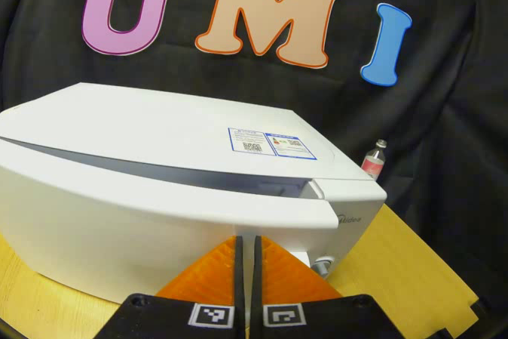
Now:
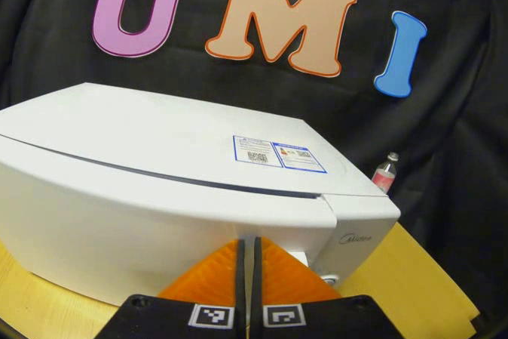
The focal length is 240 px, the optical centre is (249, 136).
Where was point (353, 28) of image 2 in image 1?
[338, 20]
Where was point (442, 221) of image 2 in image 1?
[434, 206]
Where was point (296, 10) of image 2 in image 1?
[283, 4]
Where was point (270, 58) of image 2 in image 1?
[258, 52]
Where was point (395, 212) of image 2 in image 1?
[382, 194]
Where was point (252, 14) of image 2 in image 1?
[240, 10]
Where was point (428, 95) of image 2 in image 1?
[414, 84]
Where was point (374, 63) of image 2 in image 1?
[360, 53]
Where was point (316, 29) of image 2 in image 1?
[303, 23]
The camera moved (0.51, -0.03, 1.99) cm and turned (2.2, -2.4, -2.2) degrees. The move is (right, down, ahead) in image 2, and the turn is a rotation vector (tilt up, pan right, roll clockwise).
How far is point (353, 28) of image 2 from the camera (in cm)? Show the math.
Same point in image 1: (338, 20)
Lens distortion: too large to triangulate
Estimated depth ≈ 52.9 cm
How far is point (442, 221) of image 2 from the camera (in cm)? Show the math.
Same point in image 1: (434, 206)
Lens distortion: too large to triangulate
Estimated depth ≈ 64.3 cm
